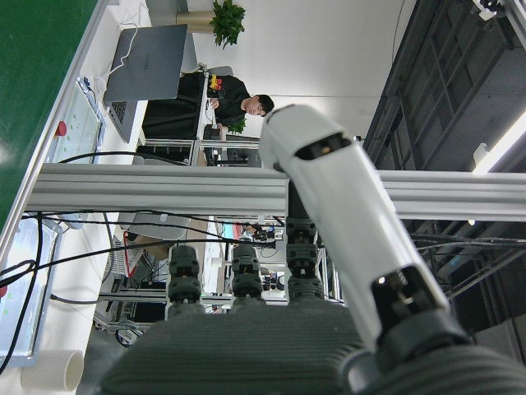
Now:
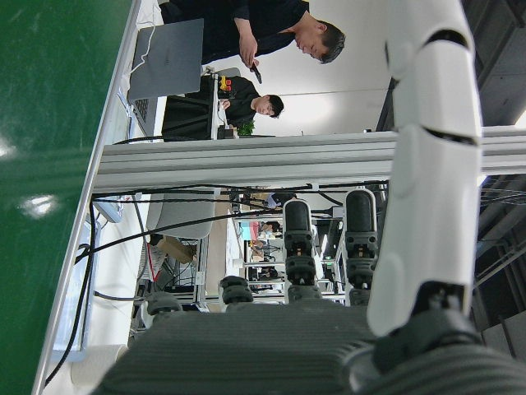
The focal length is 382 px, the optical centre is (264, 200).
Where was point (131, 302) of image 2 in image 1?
[92, 305]
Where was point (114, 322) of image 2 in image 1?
[74, 326]
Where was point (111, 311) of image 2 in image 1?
[71, 314]
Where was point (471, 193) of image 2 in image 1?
moved
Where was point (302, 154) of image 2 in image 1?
[248, 187]
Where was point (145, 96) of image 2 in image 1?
[123, 99]
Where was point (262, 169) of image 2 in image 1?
[207, 199]
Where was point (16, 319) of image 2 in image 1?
out of view
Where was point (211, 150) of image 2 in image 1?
[160, 176]
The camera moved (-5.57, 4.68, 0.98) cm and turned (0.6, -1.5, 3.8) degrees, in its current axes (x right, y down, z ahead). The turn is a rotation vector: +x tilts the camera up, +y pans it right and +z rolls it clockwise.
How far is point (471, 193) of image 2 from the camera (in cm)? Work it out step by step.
In image 1: it moved, so can't triangulate
Depth by eye ≈ 6.7 cm
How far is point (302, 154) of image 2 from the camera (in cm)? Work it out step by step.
In image 1: (248, 187)
Lens distortion: small
With the camera's turn undone = (248, 187) rotated by (-0.6, 1.5, -3.8) degrees = (257, 192)
Disparity in x = 257 - 302 = -45 px
Pixels from centre = 257 - 264 = -7 px
Depth = (focal length * move right - pixels from centre * move ahead) / disparity = (382 * (-5.57) - (-7) * 0.98) / (-45) = (-2127.74 - (-6.86)) / (-45) = -2120.88 / (-45) = 47.1 cm
